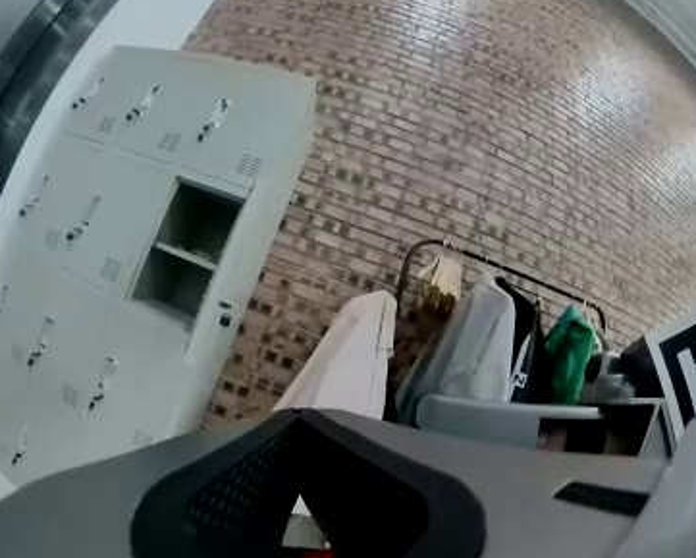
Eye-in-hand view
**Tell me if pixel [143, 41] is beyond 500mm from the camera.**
Yep

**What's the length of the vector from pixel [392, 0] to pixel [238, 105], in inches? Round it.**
Around 62in

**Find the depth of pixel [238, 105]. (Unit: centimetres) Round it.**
Around 81cm

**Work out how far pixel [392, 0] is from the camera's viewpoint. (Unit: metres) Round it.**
Around 1.46m

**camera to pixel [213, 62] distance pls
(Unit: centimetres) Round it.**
Around 81cm

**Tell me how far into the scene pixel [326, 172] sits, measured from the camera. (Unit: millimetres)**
Around 1275mm

